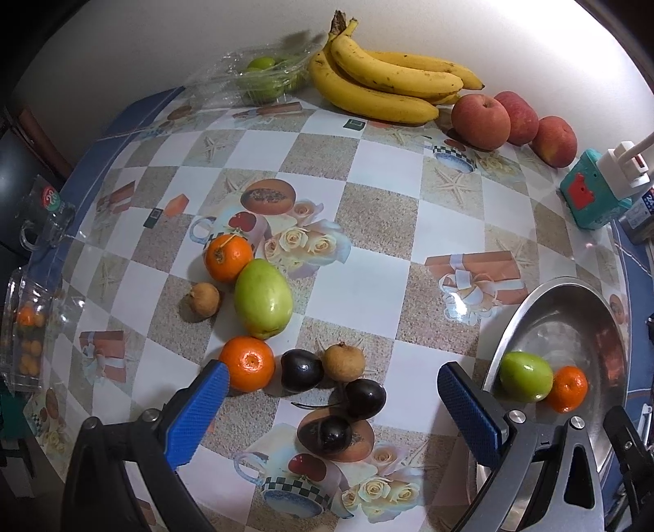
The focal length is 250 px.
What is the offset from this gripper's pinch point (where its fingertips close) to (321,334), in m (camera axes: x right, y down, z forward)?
(-0.006, -0.002, 0.046)

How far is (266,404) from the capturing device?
16.2cm

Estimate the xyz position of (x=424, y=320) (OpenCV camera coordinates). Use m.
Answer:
(0.069, 0.024, 0.176)

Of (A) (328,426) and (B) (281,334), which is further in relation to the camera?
(B) (281,334)

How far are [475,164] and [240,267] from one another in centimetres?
26.0

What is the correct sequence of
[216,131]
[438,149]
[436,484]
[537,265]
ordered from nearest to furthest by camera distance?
[436,484], [537,265], [438,149], [216,131]

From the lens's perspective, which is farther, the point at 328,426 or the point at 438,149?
the point at 438,149

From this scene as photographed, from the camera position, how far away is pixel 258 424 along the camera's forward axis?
157mm

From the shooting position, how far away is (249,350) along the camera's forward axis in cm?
14.7

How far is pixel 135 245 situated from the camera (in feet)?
0.684

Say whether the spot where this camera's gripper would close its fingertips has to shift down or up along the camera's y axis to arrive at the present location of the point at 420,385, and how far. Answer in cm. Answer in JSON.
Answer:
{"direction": "down", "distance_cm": 3.4}

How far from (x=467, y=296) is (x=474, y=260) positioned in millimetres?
34

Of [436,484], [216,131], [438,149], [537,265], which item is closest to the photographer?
[436,484]

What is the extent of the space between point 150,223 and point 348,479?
0.302m

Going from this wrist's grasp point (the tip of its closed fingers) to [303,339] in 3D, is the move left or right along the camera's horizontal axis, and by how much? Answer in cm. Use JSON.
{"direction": "left", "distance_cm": 1.9}

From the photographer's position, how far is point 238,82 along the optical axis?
23.6 cm

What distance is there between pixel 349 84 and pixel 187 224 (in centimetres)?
23.9

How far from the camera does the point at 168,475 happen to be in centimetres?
4.1

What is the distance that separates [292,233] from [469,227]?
0.156 metres

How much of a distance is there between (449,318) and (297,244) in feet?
0.430

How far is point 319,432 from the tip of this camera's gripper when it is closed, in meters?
0.055

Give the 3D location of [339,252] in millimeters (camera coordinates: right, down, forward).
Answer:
(6, -28, 194)

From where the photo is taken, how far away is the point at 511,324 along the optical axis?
139 mm

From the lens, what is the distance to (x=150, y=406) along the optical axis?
158mm

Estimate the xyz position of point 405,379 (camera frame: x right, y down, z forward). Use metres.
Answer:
(0.052, 0.064, 0.164)

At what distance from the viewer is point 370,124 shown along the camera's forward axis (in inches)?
9.46
